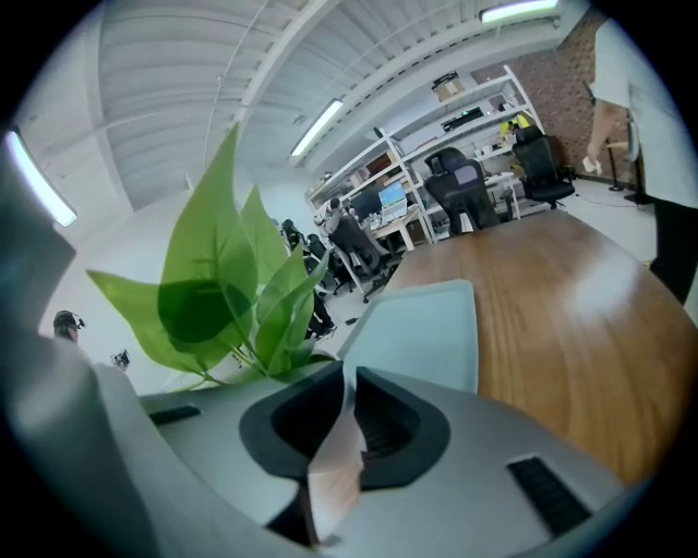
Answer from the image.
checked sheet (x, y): not in frame
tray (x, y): 426,328
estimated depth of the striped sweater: not visible
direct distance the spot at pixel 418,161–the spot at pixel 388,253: 6.6 feet
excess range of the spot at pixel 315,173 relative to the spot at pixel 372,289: 4.8 feet
